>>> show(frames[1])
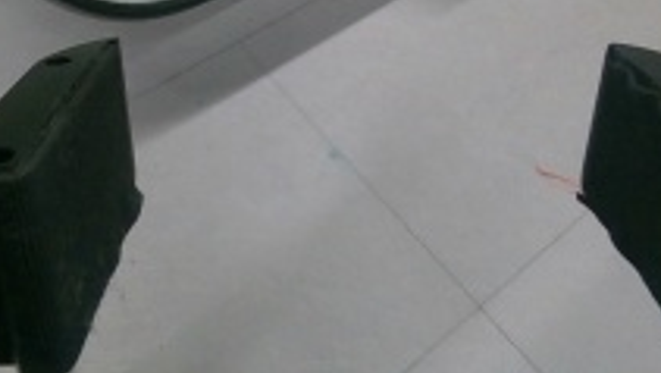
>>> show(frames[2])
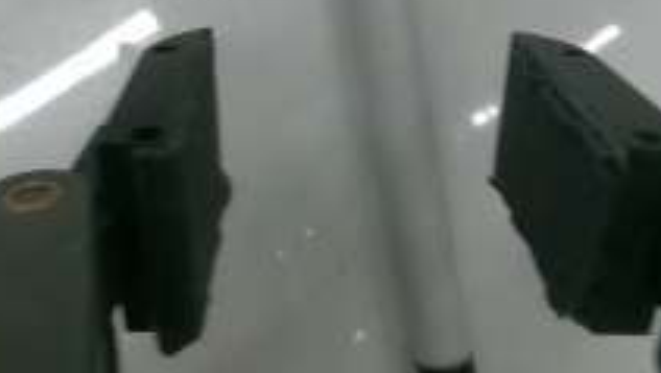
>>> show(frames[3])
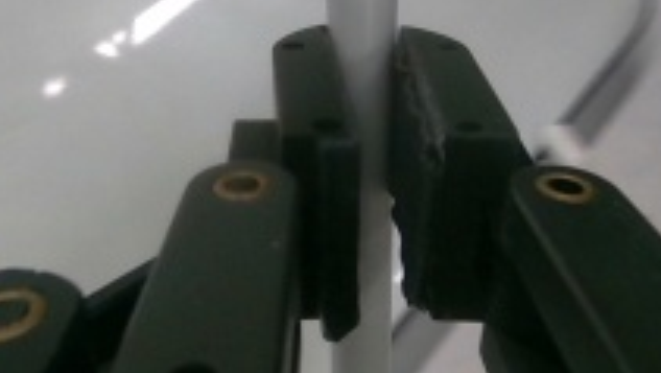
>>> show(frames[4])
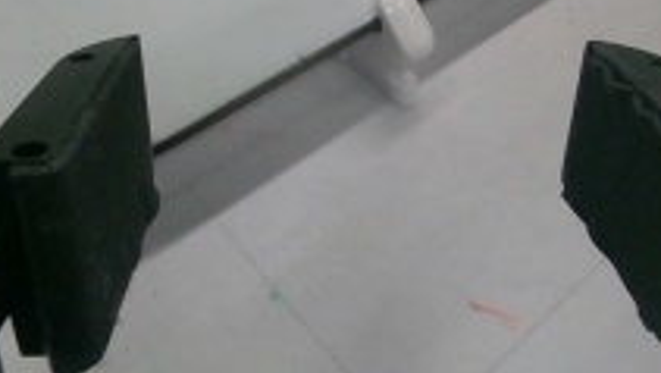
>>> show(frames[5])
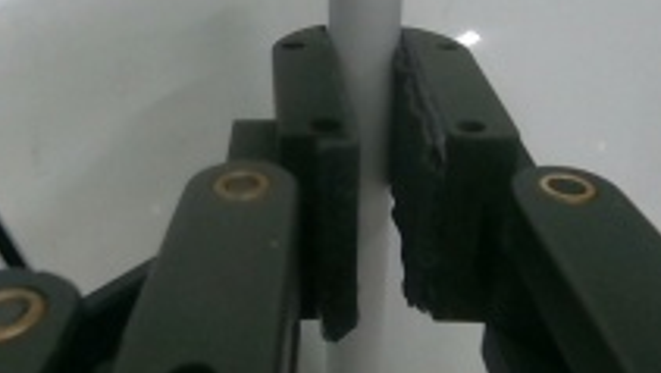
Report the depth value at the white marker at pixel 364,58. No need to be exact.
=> 10 centimeters, roughly.
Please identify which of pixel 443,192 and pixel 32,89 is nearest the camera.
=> Closer: pixel 443,192
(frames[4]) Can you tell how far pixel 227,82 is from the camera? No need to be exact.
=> That's 17 centimeters.
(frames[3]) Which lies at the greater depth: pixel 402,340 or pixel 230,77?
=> Pixel 402,340.
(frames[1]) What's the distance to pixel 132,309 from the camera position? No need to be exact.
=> About 15 centimeters.
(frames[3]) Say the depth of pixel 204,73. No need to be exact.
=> Approximately 21 centimeters.
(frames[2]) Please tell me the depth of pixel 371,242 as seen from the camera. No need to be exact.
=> The depth is 12 centimeters.
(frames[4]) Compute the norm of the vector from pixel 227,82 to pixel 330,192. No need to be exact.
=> About 5 centimeters apart.
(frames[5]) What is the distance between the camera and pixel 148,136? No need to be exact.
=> Close to 12 centimeters.
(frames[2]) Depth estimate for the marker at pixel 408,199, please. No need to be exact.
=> The depth is 12 centimeters.
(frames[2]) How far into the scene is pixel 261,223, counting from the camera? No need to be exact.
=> Its depth is about 12 centimeters.
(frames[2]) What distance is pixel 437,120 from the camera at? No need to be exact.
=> Somewhere near 12 centimeters.
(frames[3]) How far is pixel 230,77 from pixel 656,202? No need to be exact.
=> 19 centimeters
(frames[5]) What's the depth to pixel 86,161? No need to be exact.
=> Approximately 11 centimeters.
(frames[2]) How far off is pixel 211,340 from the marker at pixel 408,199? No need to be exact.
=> 4 centimeters or so.
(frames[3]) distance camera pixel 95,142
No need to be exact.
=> The depth is 19 centimeters.
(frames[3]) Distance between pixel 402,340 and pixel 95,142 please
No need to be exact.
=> About 14 centimeters.
